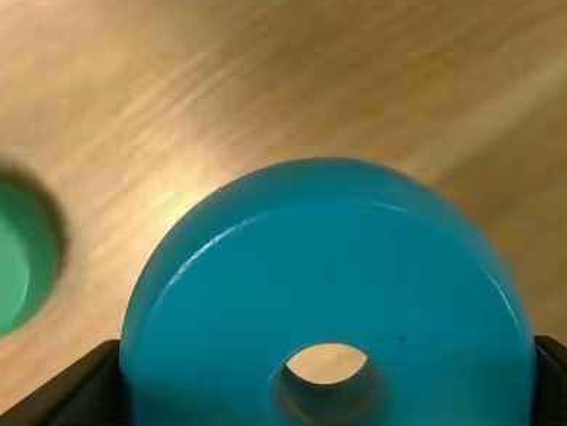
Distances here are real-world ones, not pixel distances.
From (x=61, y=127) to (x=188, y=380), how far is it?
0.135 metres

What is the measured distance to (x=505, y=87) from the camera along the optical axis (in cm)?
18.5

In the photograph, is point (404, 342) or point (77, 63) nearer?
point (404, 342)

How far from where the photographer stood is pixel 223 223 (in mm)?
75

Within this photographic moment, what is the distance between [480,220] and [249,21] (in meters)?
0.105

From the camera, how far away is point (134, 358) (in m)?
0.079

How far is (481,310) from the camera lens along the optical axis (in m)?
0.076

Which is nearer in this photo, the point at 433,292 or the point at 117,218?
the point at 433,292

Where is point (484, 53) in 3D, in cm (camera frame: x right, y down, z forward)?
(6.7, -5.3, 18.1)

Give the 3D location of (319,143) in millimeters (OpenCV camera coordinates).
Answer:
(12, -24, 191)

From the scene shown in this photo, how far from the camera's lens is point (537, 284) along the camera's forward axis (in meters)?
0.206

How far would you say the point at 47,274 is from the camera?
0.190m

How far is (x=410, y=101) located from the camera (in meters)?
0.186

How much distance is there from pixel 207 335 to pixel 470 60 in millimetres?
143

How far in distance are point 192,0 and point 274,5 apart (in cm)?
2.6

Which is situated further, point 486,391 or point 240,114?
point 240,114

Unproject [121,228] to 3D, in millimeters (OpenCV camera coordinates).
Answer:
(-55, 5, 200)

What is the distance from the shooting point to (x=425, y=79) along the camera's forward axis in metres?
0.184

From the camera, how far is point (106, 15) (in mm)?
178

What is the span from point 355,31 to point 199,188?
74mm

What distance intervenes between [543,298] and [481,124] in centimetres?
7.1
